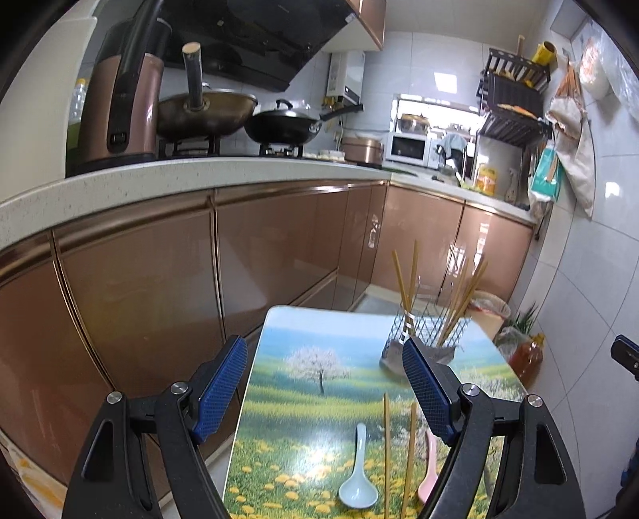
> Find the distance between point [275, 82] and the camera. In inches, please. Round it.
About 36 in from the camera.
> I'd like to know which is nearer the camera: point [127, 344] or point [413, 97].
It's point [127, 344].
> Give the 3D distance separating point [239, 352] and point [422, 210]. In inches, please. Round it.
It's about 53 in.
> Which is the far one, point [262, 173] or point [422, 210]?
Looks like point [422, 210].
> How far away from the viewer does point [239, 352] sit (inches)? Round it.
It's 4 in away.
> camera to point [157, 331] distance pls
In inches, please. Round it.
12 in from the camera.
